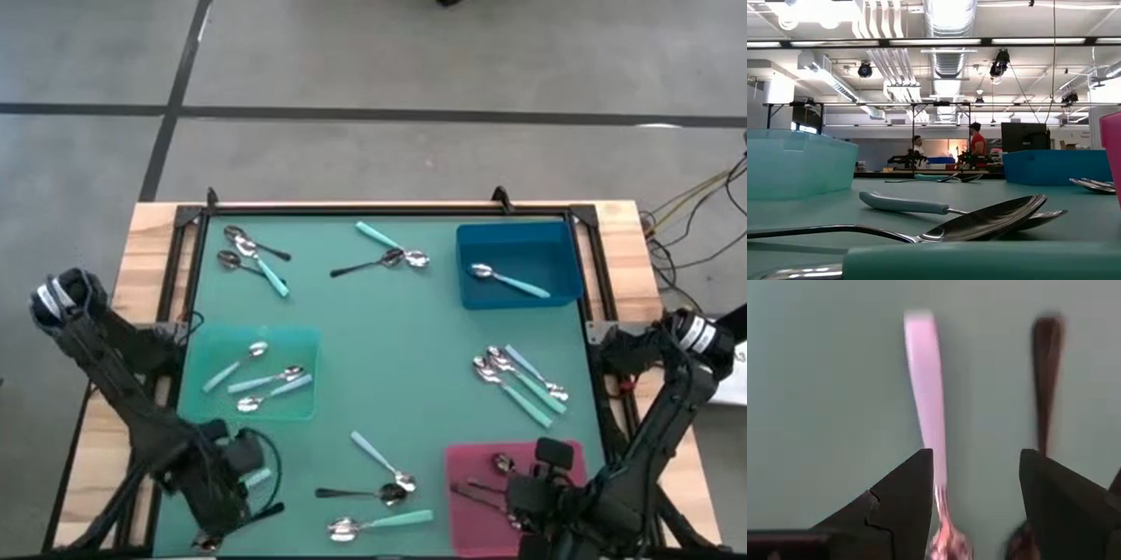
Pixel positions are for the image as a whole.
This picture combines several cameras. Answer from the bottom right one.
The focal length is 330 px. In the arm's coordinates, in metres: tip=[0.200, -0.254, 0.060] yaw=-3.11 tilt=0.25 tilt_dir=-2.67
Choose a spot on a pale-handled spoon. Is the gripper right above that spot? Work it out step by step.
Pale-handled spoon: at (928, 413)
Where the gripper would land: (942, 415)
Offset right in the image ≈ -0.007 m
Offset up in the image ≈ 0.002 m
Image right, in the arm's axes = (cos(yaw), sin(yaw)) = (cos(-3.11), sin(-3.11)) = (-1.000, -0.032)
Image up, in the arm's axes = (-sin(yaw), cos(yaw)) = (0.032, -1.000)
Move = offset right × image right + offset up × image up = -0.007 × (-1.000, -0.032) + 0.002 × (0.032, -1.000) = (0.007, -0.002) m
Goal = tip + move = (0.200, -0.254) + (0.007, -0.002) = (0.207, -0.256) m
Distance to move = √(0.007² + (-0.002)²) = 0.007 m
Lined up (within 0.02 m)? 0.007 < 0.02, so yes
